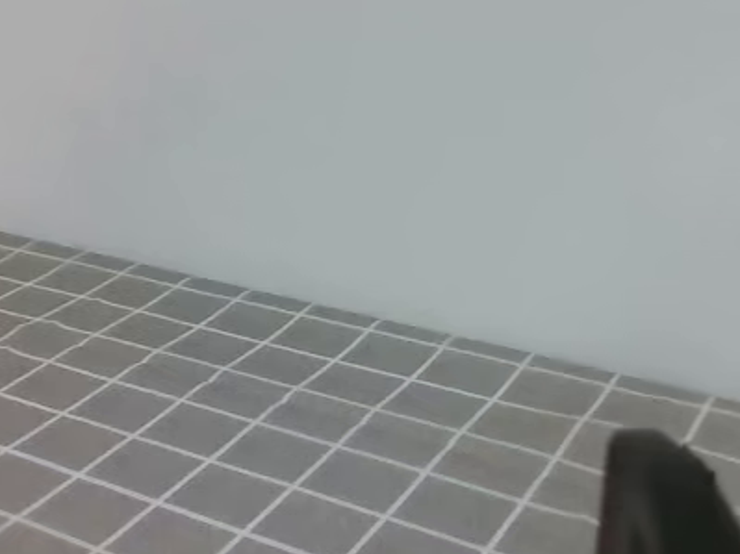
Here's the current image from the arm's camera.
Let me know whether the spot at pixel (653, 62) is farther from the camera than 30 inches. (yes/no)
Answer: no
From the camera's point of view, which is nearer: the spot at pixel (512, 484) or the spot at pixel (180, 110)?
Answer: spot at pixel (512, 484)
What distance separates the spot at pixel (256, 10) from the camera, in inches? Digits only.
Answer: 25.4
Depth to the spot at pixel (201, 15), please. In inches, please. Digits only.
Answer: 26.3
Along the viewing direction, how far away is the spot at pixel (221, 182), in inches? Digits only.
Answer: 27.8
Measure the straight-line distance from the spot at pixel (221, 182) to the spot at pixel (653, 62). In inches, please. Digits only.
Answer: 11.1
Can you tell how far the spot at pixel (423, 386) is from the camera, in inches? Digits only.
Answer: 23.6
